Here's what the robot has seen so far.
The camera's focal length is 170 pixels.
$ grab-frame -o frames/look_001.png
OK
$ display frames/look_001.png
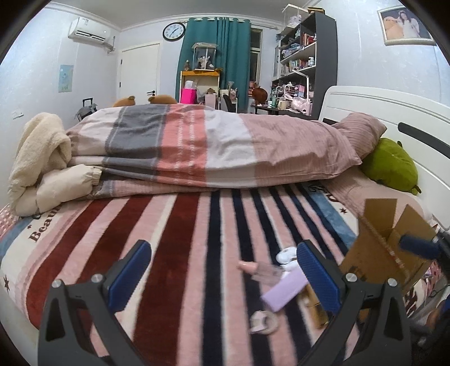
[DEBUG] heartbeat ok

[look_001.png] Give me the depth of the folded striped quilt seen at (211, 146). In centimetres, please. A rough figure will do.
about 56cm
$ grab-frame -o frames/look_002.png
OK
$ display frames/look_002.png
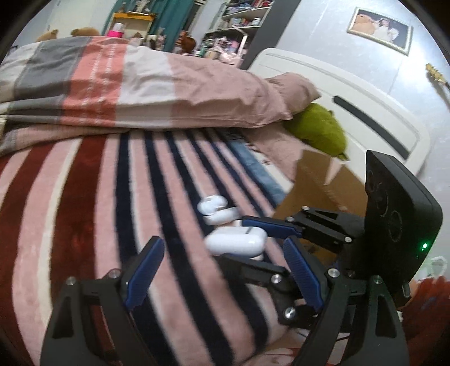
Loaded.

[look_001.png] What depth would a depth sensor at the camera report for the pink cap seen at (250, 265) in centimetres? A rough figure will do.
about 30cm
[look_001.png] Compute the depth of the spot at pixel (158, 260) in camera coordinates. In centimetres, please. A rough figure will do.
about 31cm
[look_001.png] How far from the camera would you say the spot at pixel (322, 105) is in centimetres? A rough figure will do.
about 126cm
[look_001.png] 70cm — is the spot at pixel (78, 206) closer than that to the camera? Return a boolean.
true
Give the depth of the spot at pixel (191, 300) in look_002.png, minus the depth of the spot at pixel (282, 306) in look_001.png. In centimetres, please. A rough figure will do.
-3cm
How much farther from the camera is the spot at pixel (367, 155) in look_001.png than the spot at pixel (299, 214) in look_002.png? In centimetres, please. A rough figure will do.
41cm
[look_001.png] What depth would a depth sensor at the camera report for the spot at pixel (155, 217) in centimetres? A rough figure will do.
about 43cm
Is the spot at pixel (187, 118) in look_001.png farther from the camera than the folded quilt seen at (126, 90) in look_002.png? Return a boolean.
true
